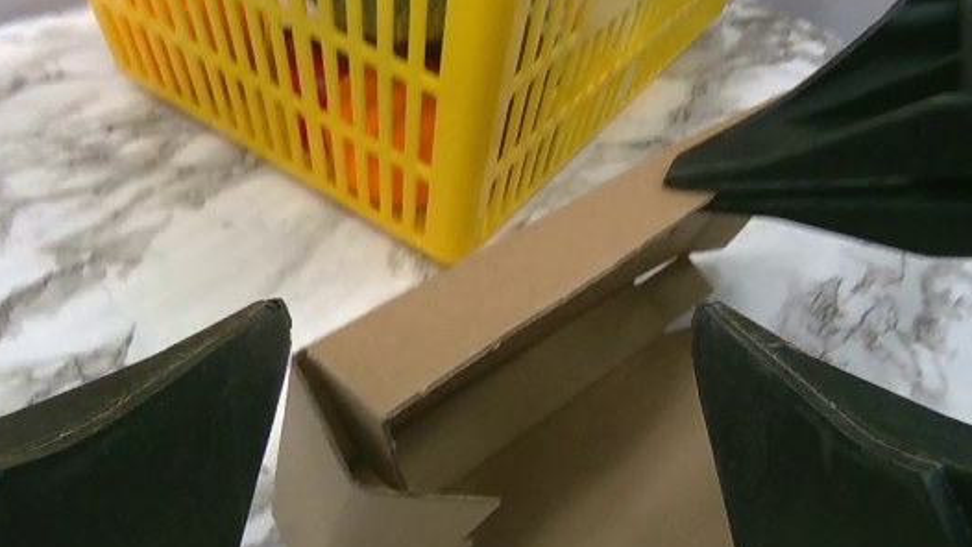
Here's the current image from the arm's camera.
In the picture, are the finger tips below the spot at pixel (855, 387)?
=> no
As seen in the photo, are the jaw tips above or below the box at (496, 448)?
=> above
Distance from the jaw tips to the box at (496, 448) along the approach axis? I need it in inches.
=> about 1.6 inches
